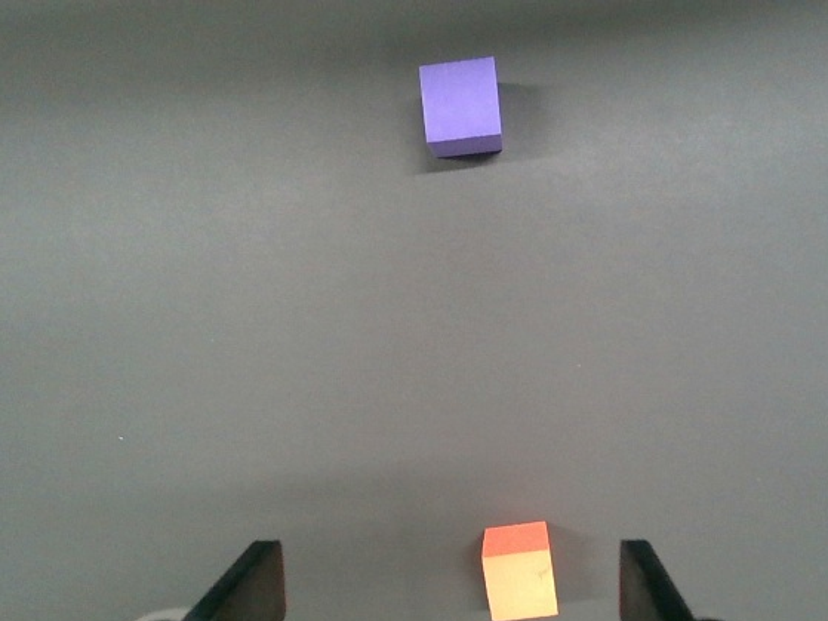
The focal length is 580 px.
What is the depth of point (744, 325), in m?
0.523
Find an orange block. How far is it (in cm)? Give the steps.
Position in the image: (514, 555)
Edges: (512, 525), (524, 619)
Size in pixels = √((524 − 512)² + (619 − 525)²) = 95 px
True size ≈ 8.4 cm
Distance = focal length × true size ÷ size in pixels = 580 × 8.4 ÷ 95 = 51.3 cm
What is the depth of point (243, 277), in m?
0.545
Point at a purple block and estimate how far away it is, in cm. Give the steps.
Position in the image: (459, 89)
Edges: (456, 62), (466, 154)
Size in pixels = √((466 − 456)² + (154 − 62)²) = 93 px
True size ≈ 7.3 cm
Distance = focal length × true size ÷ size in pixels = 580 × 7.3 ÷ 93 = 45.5 cm
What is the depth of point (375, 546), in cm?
57.4
